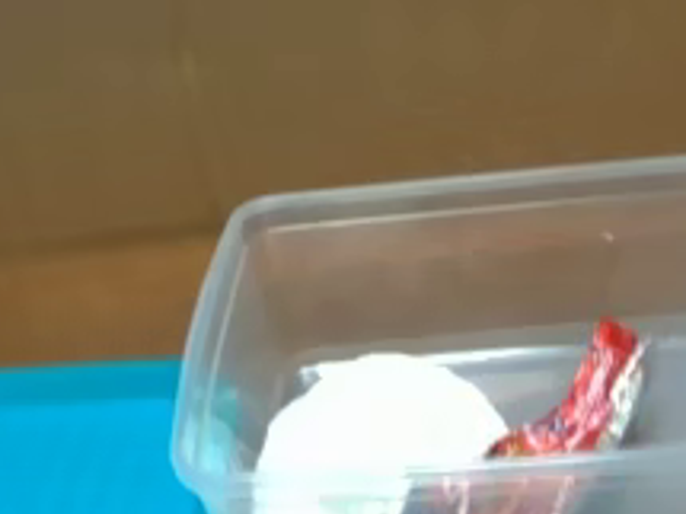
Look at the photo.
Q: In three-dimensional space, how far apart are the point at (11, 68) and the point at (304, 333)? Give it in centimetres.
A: Approximately 26 centimetres.
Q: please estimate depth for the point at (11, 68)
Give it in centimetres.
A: Approximately 63 centimetres.
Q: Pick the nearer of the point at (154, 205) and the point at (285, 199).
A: The point at (285, 199).
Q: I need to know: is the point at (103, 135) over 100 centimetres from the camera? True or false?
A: False.
